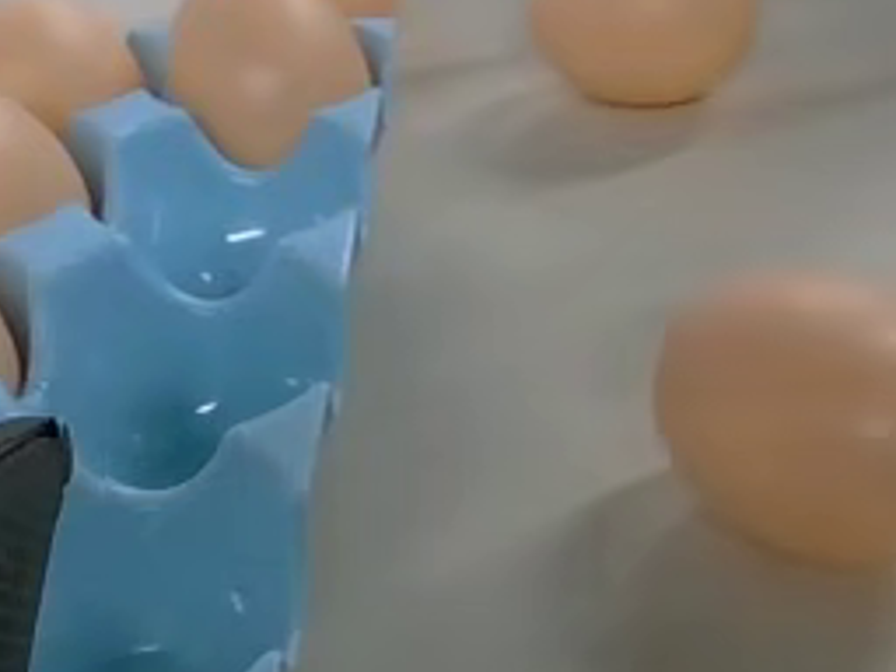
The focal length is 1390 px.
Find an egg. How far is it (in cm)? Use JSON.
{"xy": [827, 418], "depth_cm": 16.1}
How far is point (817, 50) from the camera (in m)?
0.294
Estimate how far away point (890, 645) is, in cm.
16.9
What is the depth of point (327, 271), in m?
0.199
